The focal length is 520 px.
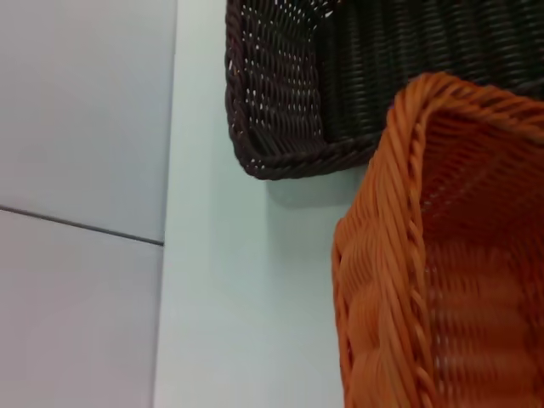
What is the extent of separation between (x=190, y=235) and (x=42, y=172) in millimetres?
145

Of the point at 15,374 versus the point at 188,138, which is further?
the point at 188,138

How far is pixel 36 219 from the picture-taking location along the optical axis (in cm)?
42.9

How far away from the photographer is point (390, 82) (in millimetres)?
380

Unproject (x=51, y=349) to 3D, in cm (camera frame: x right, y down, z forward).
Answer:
(-17.0, 11.4, 41.3)

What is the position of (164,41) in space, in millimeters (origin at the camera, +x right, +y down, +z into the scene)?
(-117, -190, 598)

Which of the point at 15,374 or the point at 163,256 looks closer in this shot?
the point at 15,374

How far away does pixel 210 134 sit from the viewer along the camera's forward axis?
52.9 cm

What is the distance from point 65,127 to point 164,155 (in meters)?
0.116

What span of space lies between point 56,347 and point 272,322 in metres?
0.173

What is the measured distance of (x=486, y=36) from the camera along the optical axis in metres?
0.344

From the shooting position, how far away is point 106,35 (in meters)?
0.533

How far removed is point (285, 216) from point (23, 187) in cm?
21.5

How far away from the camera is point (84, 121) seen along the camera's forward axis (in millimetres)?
487

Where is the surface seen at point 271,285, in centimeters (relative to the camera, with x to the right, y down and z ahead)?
(0.4, 6.5, 42.7)

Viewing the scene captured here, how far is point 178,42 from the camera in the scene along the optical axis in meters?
0.615

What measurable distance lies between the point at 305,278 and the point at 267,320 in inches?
1.97

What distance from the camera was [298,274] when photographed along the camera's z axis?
41.1 cm

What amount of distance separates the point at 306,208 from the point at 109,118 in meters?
0.227

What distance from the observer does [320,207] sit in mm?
408

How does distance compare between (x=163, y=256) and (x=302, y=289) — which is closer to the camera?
(x=302, y=289)
